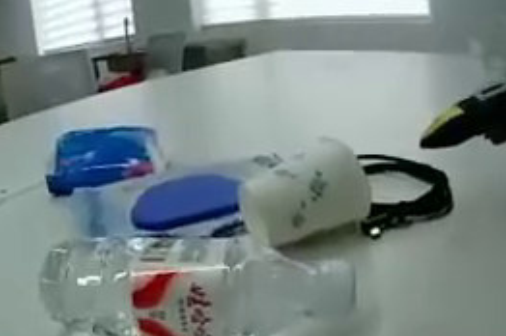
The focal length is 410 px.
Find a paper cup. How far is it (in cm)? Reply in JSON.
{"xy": [317, 192], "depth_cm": 28.5}
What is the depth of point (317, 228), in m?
0.293
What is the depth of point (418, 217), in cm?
31.9
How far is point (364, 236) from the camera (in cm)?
30.5
